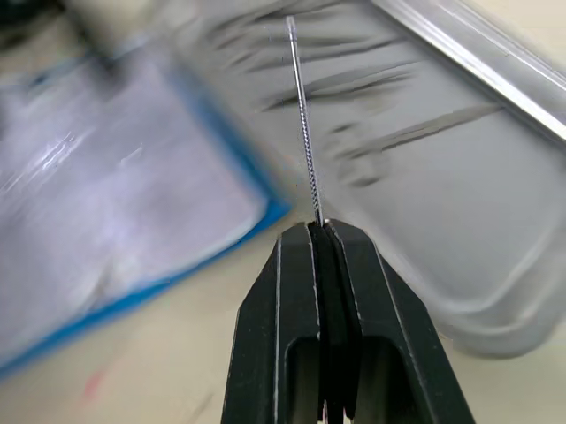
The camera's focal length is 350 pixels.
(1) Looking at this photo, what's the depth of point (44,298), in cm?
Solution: 15.9 centimetres.
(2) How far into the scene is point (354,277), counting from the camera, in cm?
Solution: 6.5 centimetres.
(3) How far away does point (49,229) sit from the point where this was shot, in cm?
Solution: 17.3 centimetres.
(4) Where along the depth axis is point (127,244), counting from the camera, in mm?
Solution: 172 millimetres.
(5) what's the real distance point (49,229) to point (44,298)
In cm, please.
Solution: 3.5 centimetres.
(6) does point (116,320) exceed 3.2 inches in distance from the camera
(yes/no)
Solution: Yes.
